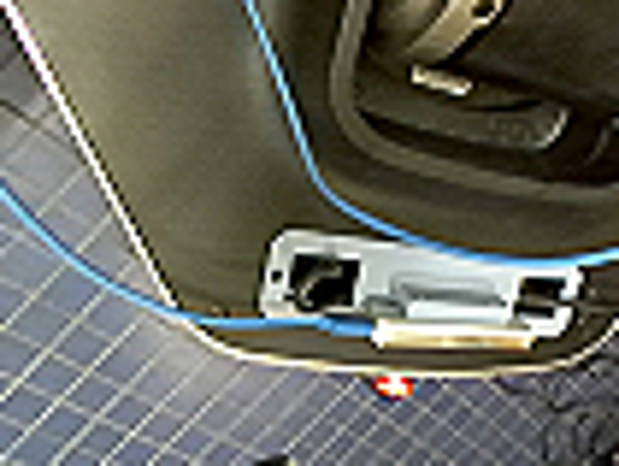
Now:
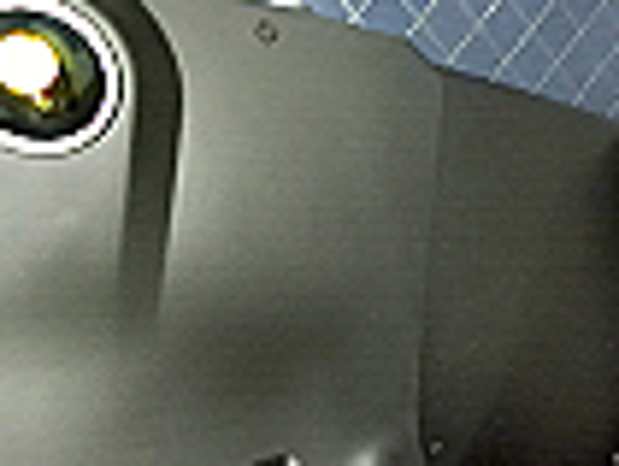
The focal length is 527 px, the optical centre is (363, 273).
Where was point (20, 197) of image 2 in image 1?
out of view
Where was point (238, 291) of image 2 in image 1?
out of view
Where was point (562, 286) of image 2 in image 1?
out of view
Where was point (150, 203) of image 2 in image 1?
out of view
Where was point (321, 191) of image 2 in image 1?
out of view
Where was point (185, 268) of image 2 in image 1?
out of view
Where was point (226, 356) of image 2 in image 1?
out of view
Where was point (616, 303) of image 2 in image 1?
out of view
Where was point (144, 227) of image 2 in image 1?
out of view
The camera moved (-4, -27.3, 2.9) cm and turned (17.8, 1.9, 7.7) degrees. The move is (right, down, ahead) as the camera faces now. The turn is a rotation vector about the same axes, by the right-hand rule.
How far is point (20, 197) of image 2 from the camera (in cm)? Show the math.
In image 1: out of view, so can't triangulate
Depth by eye ≈ 19.9 cm
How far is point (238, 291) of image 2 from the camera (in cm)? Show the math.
In image 1: out of view, so can't triangulate
Depth by eye ≈ 23.8 cm
